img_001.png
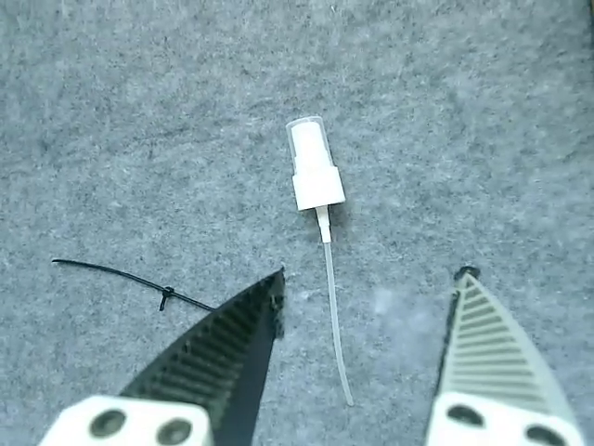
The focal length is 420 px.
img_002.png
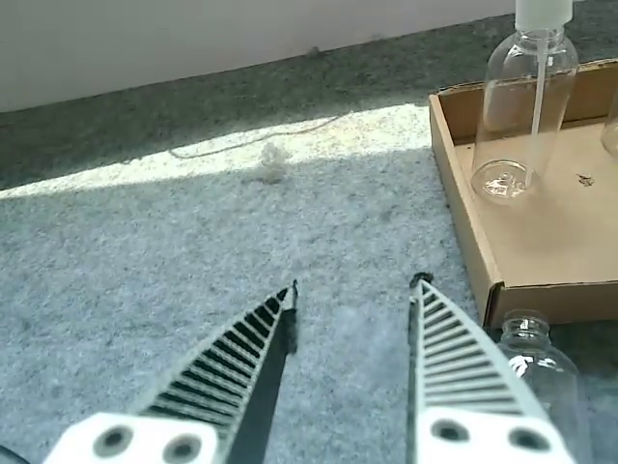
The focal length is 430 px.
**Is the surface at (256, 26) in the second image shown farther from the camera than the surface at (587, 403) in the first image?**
Yep.

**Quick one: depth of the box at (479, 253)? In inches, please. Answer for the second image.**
8.0 inches.

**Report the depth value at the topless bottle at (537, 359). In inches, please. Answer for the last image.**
7.0 inches.

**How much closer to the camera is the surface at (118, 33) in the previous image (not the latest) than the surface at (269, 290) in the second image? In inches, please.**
1.5 inches.

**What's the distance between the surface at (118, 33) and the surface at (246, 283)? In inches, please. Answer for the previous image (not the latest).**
5.9 inches.

